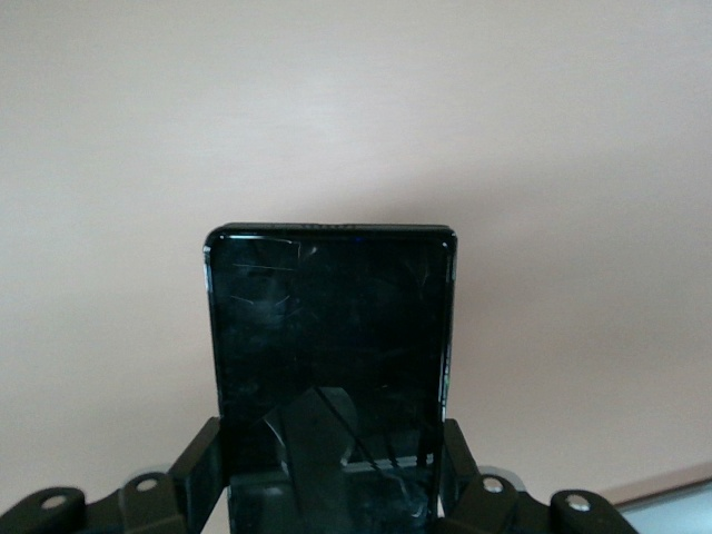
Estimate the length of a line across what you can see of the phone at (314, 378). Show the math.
Real span ~ 7.0 cm
Edge pixels: (217, 378), (446, 378)
Apparent span = 446 - 217 = 229 px
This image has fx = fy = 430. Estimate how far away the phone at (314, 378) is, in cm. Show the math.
Distance from the camera = focal length * real span / apparent span = 430 * 7.0 / 229 = 13.1 cm
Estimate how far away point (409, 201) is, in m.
0.301
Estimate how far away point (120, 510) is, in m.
0.102
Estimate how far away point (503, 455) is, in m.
0.352
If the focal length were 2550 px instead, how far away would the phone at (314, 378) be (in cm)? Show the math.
Distance from the camera = focal length * real span / apparent span = 2550 * 7.0 / 229 = 77.9 cm
